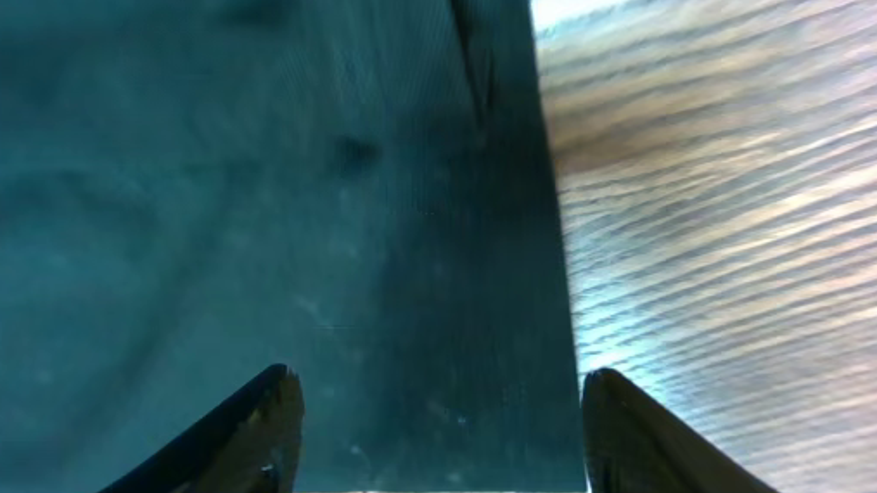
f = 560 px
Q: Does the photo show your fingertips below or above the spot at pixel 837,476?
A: above
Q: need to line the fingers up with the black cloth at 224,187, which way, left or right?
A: left
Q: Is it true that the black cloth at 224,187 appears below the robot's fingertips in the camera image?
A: no
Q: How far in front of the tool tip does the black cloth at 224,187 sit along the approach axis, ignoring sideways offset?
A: 7.9 cm
